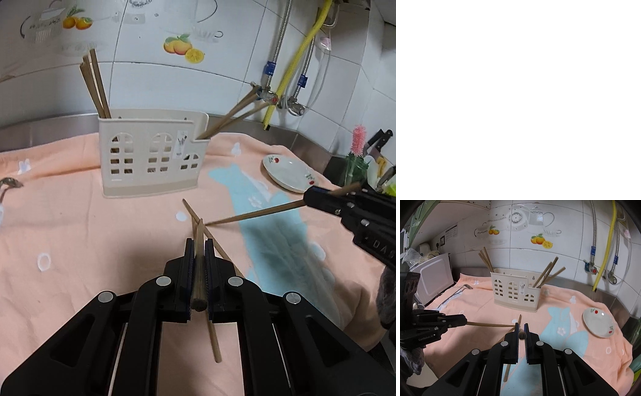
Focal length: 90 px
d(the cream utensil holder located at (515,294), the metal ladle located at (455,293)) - 35.5 cm
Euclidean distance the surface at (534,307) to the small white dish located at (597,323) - 30.5 cm
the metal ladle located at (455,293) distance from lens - 42.5 cm
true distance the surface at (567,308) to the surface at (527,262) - 29.1 cm
